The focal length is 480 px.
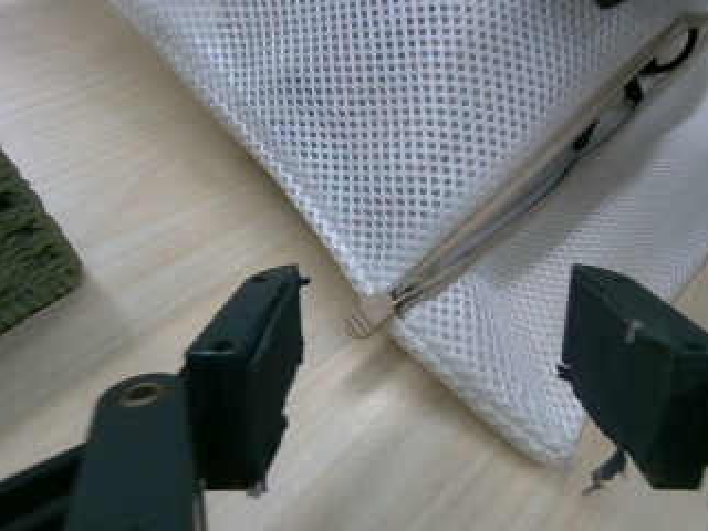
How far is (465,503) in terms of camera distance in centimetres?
13.6

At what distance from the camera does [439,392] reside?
159 mm

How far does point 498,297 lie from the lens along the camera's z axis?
0.559ft

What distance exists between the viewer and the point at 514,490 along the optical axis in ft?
0.45

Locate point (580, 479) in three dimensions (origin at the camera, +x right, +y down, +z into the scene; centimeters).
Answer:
(6.9, 6.5, 14.0)

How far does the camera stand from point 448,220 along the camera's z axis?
156mm

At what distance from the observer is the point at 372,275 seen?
6.24 inches

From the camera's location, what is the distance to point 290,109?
0.598ft

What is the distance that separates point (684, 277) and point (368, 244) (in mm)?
138

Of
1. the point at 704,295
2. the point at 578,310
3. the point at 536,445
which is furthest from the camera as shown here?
the point at 704,295

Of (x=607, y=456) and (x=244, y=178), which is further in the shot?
(x=244, y=178)

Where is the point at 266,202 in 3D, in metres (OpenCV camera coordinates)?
(-0.038, -0.028, 0.217)

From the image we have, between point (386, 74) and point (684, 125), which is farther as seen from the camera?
point (684, 125)

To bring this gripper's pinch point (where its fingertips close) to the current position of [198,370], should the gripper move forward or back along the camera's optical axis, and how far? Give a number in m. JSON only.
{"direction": "back", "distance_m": 0.042}

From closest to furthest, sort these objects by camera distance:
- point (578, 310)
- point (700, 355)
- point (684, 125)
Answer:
point (700, 355) < point (578, 310) < point (684, 125)

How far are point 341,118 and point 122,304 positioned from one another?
0.339 ft

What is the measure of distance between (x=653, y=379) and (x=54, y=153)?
25.7 centimetres

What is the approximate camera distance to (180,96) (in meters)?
0.27

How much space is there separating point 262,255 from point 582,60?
140mm

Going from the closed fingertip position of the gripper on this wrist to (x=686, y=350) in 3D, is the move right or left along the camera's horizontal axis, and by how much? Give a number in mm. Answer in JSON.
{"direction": "right", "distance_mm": 27}

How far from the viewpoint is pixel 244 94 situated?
193mm

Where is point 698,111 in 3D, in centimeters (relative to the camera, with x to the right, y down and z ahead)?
(19.7, -8.8, 25.7)

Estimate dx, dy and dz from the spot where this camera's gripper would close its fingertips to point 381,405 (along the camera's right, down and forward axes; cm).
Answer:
(-1.0, 3.8, 4.4)

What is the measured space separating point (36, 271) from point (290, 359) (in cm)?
11.9

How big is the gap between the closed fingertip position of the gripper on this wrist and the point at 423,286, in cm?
4.1

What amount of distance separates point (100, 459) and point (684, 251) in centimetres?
22.5

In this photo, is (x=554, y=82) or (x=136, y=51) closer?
(x=554, y=82)
